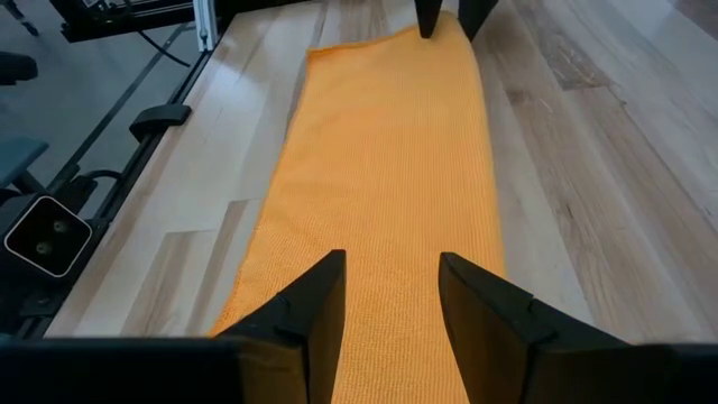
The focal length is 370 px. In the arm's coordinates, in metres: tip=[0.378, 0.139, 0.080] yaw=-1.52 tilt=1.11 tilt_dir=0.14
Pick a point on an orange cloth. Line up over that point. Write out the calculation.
Orange cloth: pixel (383, 190)
Where the gripper would land: (416, 370)
Offset right in the picture ≈ -0.011 m
Offset up in the picture ≈ 0.122 m
Picture right, in the arm's axes = (cos(yaw), sin(yaw)) = (cos(-1.52), sin(-1.52)) = (0.051, -0.999)
Picture up, in the arm's axes = (-sin(yaw), cos(yaw)) = (0.999, 0.051)
Move = offset right · picture right + offset up · picture up = -0.011 · (0.051, -0.999) + 0.122 · (0.999, 0.051) = (0.121, 0.017) m
Goal = tip + move = (0.378, 0.139) + (0.121, 0.017) = (0.499, 0.156) m
Length of the move = √(0.121² + 0.017²) = 0.122 m
Lined up already (within 0.02 m)? 0.122 ≥ 0.02, so no
